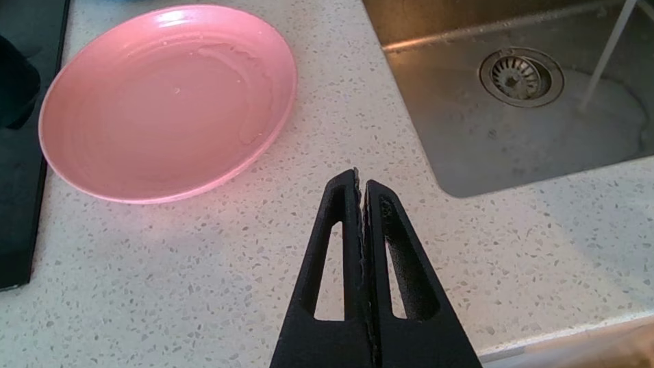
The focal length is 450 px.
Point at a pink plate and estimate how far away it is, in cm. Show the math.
Pixel: (170, 96)
Edge pixels: (43, 152), (292, 58)
Apparent size = √((292 − 43)² + (152 − 58)²) = 266 px
Actual size ≈ 19.7 cm
Distance from the camera = focal length × actual size ÷ apparent size = 450 × 19.7 ÷ 266 = 33.3 cm
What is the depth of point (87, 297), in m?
0.292
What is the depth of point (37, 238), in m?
0.318
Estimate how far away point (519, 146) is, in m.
0.568
